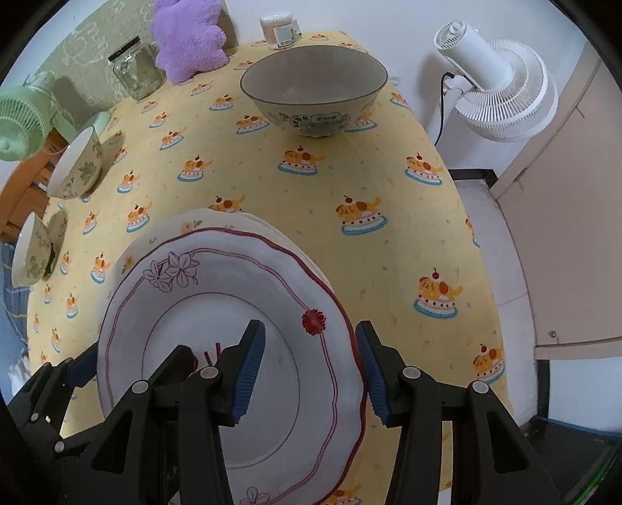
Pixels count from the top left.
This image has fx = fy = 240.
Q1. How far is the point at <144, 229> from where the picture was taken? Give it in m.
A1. 0.205 m.

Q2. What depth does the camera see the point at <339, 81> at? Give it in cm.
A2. 18.8 cm.

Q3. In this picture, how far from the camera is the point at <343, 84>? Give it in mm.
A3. 188 mm.

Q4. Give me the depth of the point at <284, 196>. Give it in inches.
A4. 7.7 in.

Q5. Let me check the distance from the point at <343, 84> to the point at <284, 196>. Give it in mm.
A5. 136 mm.

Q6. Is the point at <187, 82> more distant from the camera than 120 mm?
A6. Yes.

